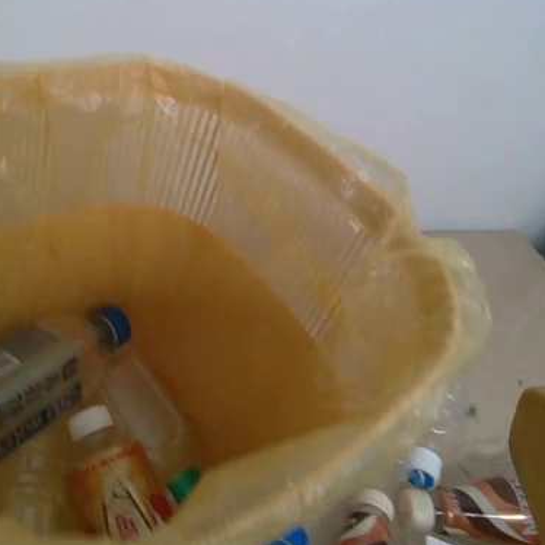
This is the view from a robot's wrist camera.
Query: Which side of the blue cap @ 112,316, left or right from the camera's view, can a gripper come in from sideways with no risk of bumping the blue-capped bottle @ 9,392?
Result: right
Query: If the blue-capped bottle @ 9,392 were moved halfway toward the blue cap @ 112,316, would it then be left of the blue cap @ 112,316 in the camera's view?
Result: yes
